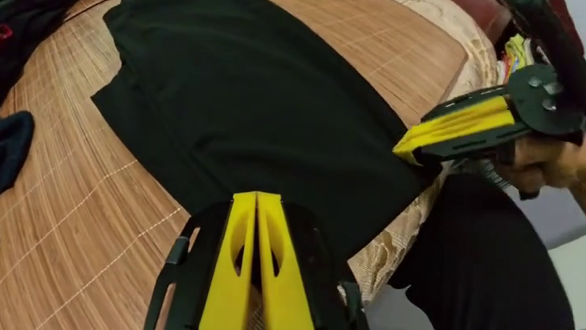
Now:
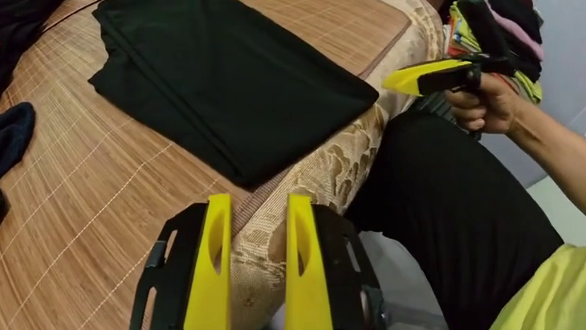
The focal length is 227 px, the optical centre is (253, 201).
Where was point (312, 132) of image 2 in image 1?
[362, 214]
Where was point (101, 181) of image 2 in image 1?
[91, 242]
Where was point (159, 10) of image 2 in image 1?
[188, 12]
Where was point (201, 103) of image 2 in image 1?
[222, 154]
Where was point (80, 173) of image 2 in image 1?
[70, 224]
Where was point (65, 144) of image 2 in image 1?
[57, 178]
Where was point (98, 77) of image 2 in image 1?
[103, 94]
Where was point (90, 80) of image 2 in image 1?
[94, 97]
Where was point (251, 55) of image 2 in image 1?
[294, 87]
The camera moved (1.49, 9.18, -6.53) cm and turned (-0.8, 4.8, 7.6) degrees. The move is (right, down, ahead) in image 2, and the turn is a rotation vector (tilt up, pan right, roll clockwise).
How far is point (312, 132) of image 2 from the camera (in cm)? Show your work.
Same point in image 1: (362, 214)
Lens distortion: too large to triangulate
Estimated depth ≈ 29.6 cm
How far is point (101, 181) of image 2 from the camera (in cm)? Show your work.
Same point in image 1: (91, 242)
Lens distortion: too large to triangulate
Estimated depth ≈ 25.5 cm
